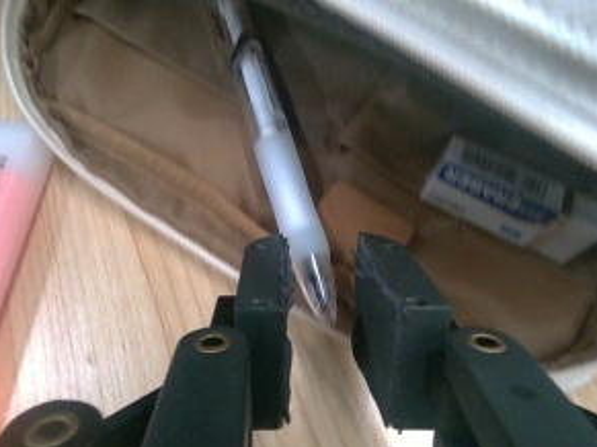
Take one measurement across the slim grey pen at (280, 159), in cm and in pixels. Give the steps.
Physical span ≈ 1.1 cm
Edges: (260, 166), (297, 154)
Span in the image = sqrt((297 - 260)^2 + (166 - 154)^2) = 39 px
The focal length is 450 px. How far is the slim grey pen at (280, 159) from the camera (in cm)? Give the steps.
Distance from the camera = focal length * physical span / span in the image = 450 * 1.1 / 39 = 12.7 cm
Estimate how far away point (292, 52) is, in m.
0.153
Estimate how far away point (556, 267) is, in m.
0.123
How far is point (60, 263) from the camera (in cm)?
13.9
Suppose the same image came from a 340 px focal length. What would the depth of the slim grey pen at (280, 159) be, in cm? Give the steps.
Distance from the camera = focal length * physical span / span in the image = 340 * 1.1 / 39 = 9.6 cm
